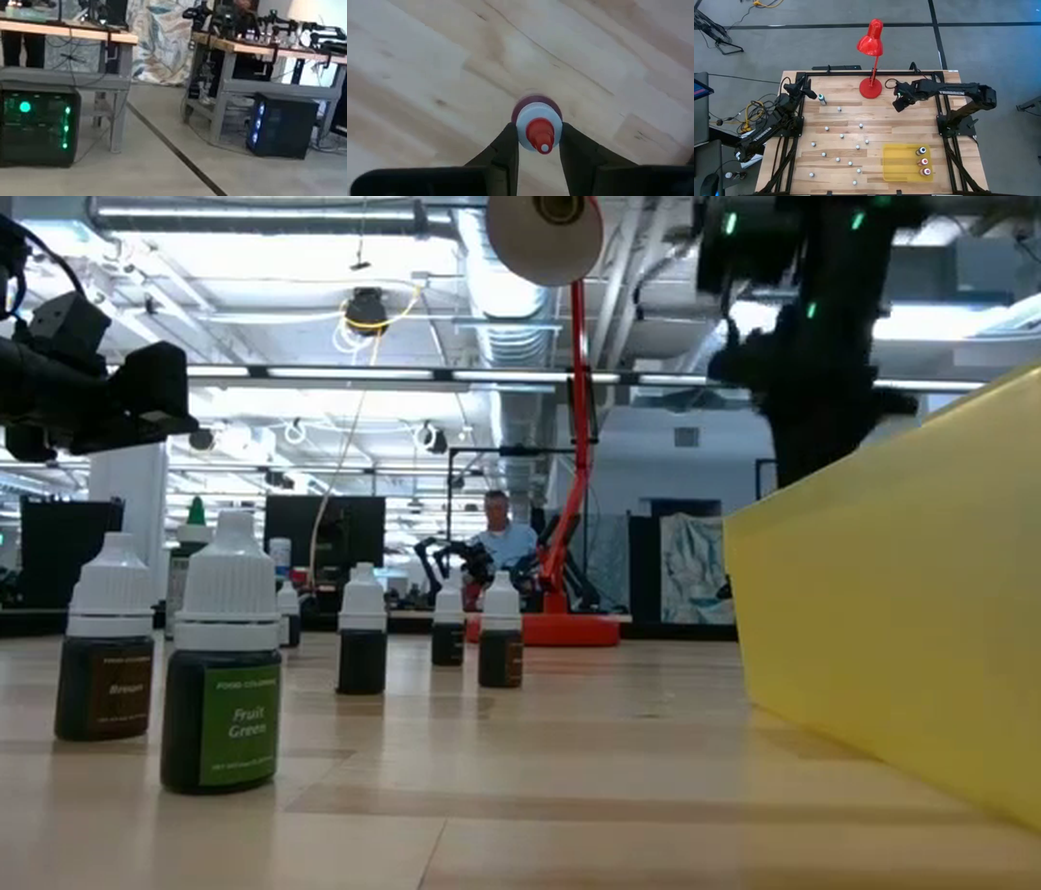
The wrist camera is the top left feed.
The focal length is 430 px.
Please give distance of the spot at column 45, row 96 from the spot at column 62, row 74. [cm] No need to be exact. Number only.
19
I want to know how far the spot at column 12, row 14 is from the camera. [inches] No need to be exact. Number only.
89
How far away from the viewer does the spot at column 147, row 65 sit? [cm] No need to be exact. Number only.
578
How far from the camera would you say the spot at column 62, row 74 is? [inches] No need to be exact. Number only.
103
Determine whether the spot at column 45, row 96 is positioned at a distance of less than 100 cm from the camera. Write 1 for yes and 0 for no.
0
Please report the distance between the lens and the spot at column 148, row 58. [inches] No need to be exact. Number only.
227
